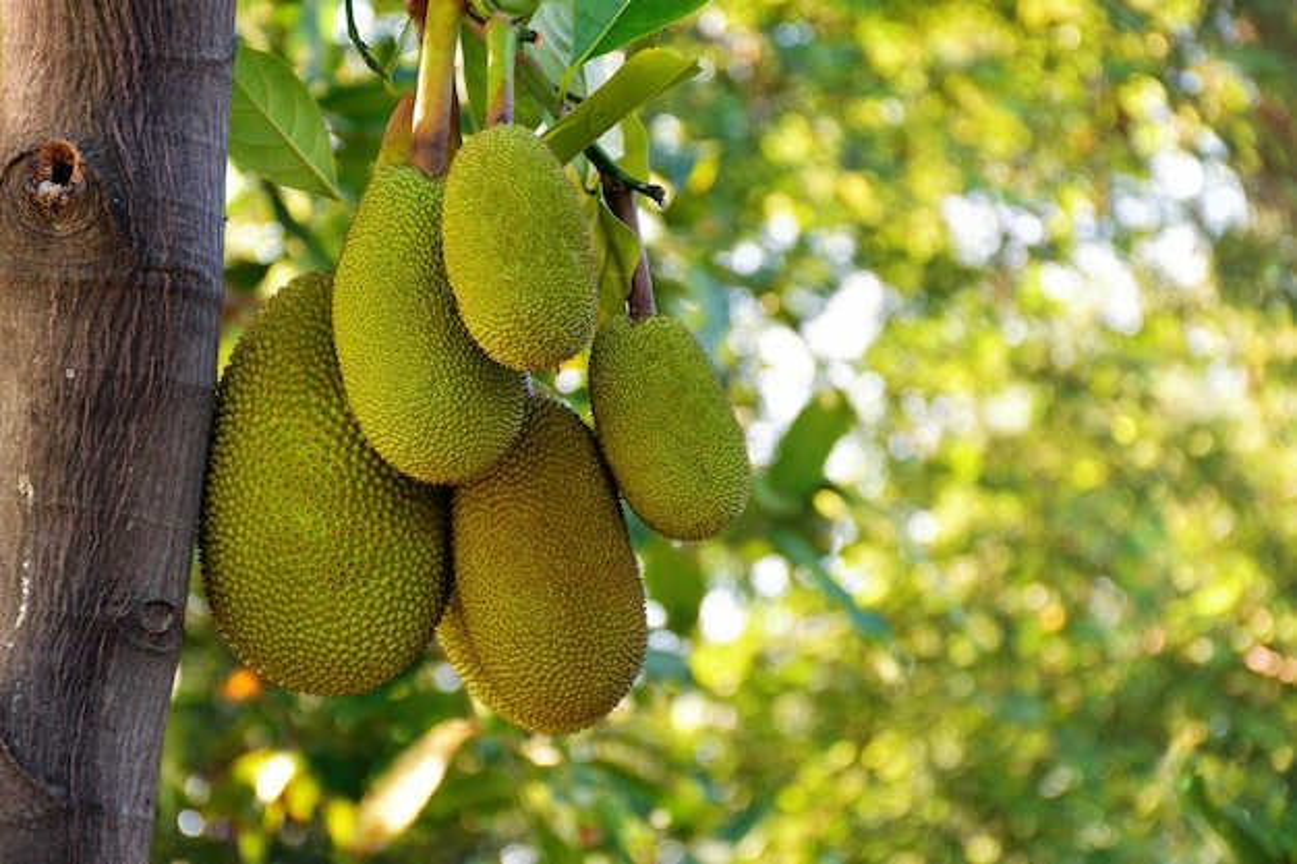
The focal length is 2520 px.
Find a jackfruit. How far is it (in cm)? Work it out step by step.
Location: (311, 514)
Endpoints: (266, 307), (353, 693)
Span in pixels = √((353 - 266)² + (693 - 307)²) = 396 px
Real span ≈ 28.8 cm
Depth = focal length × real span / span in pixels = 2520 × 28.8 / 396 = 183.3 cm
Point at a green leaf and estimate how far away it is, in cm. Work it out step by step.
Location: (278, 127)
Endpoints: (239, 46), (334, 199)
Span in pixels = √((334 - 239)² + (199 - 46)²) = 180 px
Real span ≈ 14.7 cm
Depth = focal length × real span / span in pixels = 2520 × 14.7 / 180 = 205.8 cm
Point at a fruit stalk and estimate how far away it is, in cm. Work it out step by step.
Location: (632, 222)
Endpoints: (614, 175), (647, 315)
Span in pixels = √((647 - 614)² + (315 - 175)²) = 144 px
Real span ≈ 11.7 cm
Depth = focal length × real span / span in pixels = 2520 × 11.7 / 144 = 204.8 cm
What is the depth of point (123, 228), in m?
1.711
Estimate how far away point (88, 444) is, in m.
1.694
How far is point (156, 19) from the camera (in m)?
1.751
